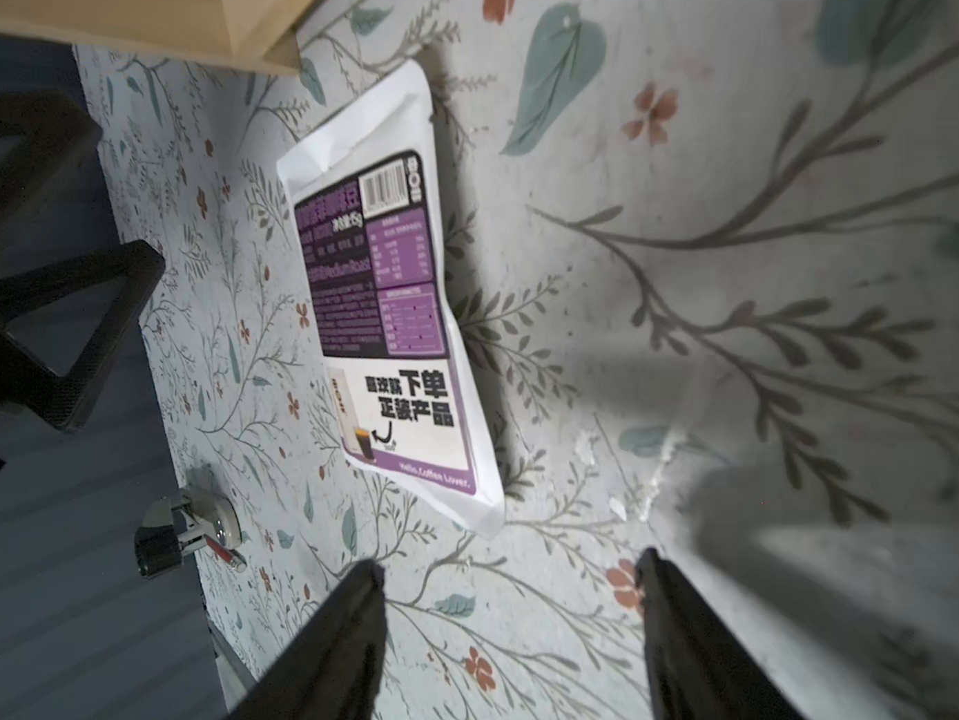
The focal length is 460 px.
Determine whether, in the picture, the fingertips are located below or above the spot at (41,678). The fingertips appear above the spot at (41,678) in the picture.
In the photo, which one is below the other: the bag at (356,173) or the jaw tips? In the photo, the jaw tips are below the bag at (356,173).
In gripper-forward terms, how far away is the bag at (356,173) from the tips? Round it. Something like 3 in.
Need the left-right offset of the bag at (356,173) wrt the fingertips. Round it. For the bag at (356,173): 2 in left.
